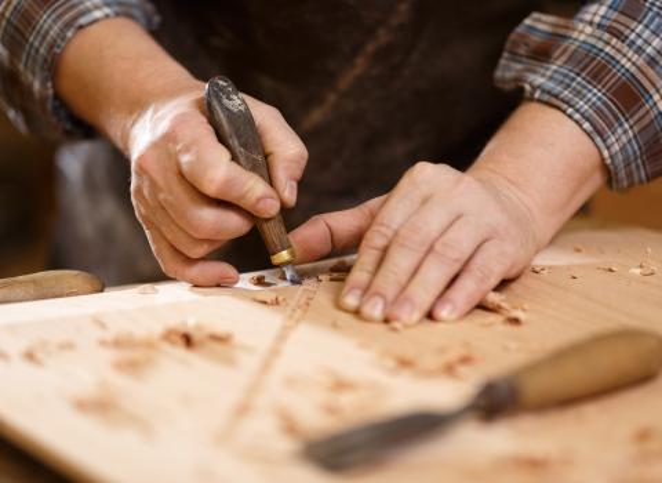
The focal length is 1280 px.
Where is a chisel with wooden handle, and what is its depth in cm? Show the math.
Pixel: (248, 159)
Endpoints: (218, 76), (298, 283)
Size in the image = √((298 - 218)² + (283 - 76)²) = 222 px
True size ≈ 14.0 cm
Distance = focal length · true size / size in the image = 1280 · 14.0 / 222 = 80.7 cm
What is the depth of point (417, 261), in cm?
78.6
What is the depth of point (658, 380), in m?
0.686
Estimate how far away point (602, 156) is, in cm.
91.3
